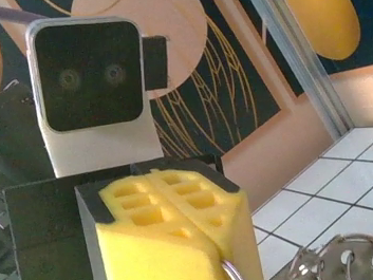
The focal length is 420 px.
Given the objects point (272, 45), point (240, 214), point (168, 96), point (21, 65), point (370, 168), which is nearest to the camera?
point (240, 214)

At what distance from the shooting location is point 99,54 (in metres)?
0.167

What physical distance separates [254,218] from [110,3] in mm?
469

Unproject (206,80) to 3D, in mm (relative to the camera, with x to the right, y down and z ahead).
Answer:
(39, -113, 826)

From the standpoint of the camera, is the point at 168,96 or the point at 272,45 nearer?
the point at 168,96

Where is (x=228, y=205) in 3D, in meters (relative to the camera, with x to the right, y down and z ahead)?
(0.013, 0.020, 0.128)

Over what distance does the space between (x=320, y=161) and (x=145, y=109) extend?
0.689m

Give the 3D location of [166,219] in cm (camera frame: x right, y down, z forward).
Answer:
(-0.6, 2.4, 12.5)

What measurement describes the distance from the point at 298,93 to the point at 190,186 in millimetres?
781

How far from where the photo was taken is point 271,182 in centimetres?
86.2

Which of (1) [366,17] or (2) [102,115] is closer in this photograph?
(2) [102,115]

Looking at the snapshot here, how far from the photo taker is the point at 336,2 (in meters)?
0.731

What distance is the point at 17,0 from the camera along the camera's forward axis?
0.723 meters

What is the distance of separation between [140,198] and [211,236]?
35mm

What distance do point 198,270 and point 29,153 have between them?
154mm

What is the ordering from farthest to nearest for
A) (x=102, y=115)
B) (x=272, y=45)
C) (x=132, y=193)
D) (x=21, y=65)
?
(x=272, y=45) > (x=21, y=65) > (x=102, y=115) > (x=132, y=193)

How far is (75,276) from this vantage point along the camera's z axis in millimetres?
166

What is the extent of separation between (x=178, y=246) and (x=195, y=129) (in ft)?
2.336

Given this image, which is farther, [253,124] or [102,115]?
[253,124]

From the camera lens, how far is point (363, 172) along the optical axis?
67.6cm

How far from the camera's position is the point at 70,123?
16.9 centimetres

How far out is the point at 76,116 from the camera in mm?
170

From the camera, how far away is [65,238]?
6.44 inches
